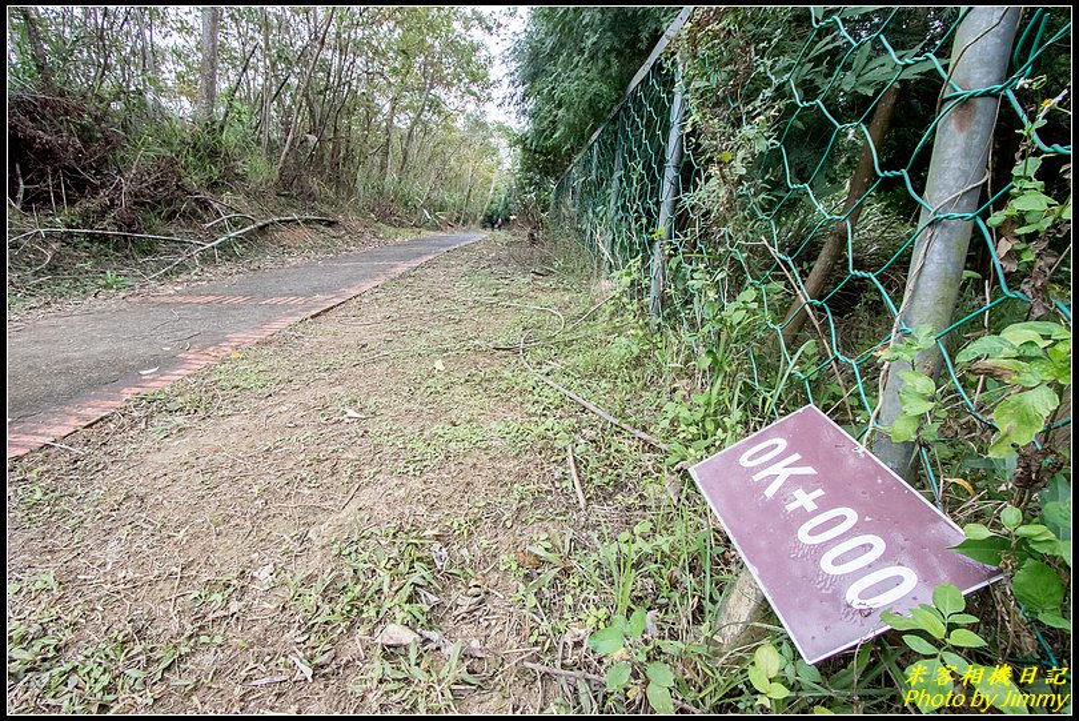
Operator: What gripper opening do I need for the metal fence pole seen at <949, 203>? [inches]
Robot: about 2.5 in
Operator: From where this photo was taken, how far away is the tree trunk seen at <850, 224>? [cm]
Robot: about 104.5 cm
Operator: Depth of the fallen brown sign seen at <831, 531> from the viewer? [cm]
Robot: about 65.7 cm
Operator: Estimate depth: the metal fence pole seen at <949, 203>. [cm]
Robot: about 63.8 cm
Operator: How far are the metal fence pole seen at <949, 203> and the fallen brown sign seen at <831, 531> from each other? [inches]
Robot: about 16.4 in
